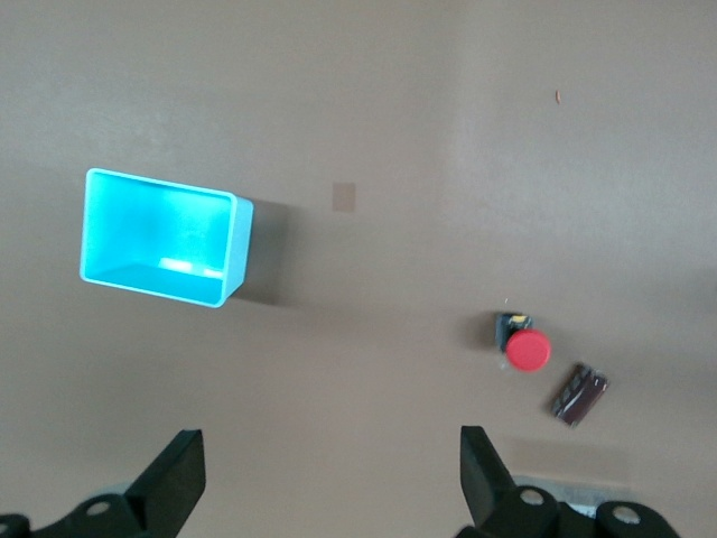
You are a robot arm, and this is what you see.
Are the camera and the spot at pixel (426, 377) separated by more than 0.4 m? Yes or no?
yes
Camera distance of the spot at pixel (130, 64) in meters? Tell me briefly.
0.445 m.
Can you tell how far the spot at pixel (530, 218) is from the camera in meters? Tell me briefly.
Depth: 0.436 m.
